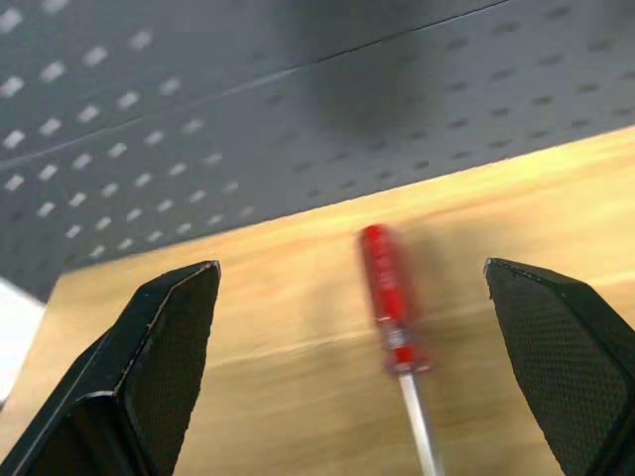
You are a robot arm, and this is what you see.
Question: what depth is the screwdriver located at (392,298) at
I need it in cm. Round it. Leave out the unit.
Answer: 21

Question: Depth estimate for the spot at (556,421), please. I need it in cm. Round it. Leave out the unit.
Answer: 7

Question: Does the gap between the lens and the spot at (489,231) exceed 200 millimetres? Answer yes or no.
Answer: Yes.

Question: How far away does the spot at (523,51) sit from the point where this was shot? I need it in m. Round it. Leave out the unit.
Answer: 0.20

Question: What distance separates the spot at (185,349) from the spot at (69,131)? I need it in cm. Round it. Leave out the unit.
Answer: 21

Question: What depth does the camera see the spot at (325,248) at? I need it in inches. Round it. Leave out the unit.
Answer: 10

